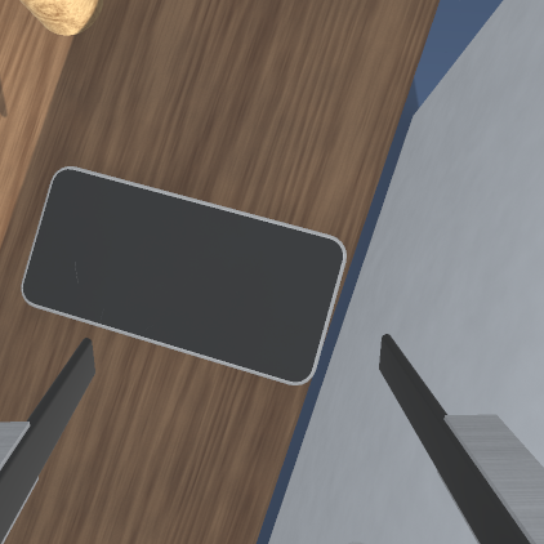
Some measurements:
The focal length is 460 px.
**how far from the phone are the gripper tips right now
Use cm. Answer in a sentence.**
The phone lies roughly 7.6cm from the fingertips.

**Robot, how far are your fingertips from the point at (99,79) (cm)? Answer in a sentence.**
The gap from the gripper tips to the point at (99,79) is around 17.5cm.

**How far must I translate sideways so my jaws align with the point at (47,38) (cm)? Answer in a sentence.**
I need to move sideways to line up with the point at (47,38), and the move is 10.5cm left.

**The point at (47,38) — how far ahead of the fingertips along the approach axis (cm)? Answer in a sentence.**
Along the tool axis, the point at (47,38) sits beyond the tool tip by 13.0cm.

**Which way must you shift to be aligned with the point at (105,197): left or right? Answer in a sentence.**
Measured against the claw, the point at (105,197) lies left.

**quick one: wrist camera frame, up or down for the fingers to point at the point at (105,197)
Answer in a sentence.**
For the fingers to point right at the point at (105,197), the wrist-cam view says move up.

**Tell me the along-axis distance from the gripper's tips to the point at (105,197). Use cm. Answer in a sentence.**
Depth-wise, along the approach, the point at (105,197) lies in front of the fingers by 8.8cm.

